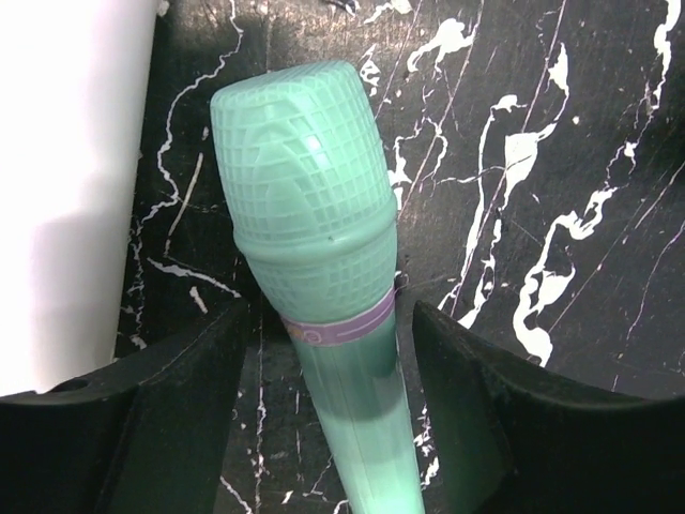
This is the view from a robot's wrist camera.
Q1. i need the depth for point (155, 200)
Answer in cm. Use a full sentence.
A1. Along the camera's viewing axis, point (155, 200) is 13.0cm out.

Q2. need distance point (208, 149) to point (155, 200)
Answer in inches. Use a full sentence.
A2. In the real scene, point (208, 149) and point (155, 200) are separated by 0.9in, point to point.

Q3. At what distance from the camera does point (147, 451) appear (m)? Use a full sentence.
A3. The camera sees point (147, 451) at a depth of 0.075m.

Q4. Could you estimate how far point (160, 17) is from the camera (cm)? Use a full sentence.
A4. From the lens, point (160, 17) is about 11.1cm away.

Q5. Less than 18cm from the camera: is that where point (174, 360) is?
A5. yes

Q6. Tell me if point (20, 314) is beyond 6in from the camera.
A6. no

